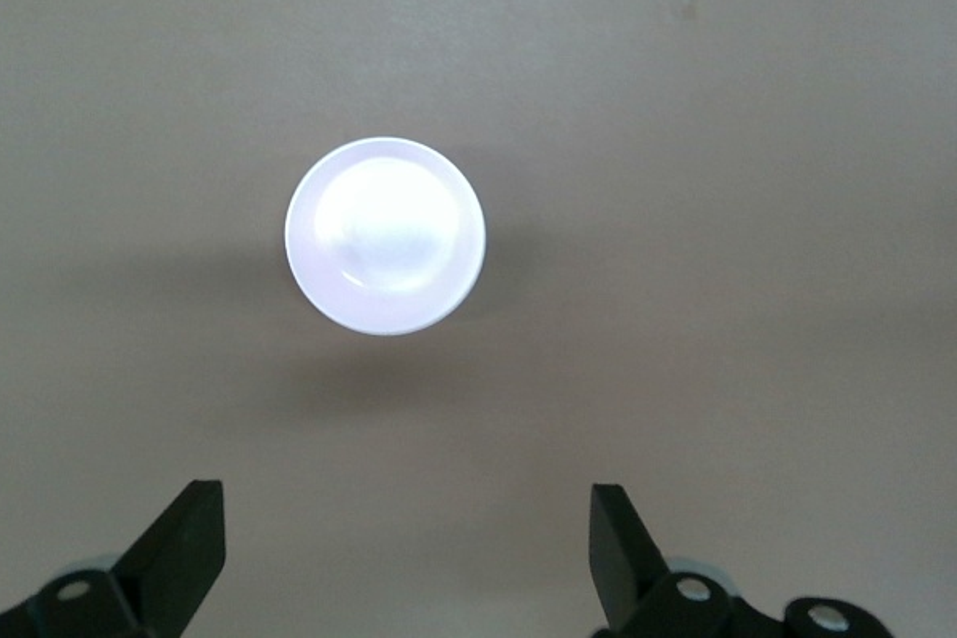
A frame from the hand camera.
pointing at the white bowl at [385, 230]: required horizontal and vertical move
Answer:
left by 3.2 centimetres and up by 6.0 centimetres
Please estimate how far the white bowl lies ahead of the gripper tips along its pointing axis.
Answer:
approx. 25.2 centimetres
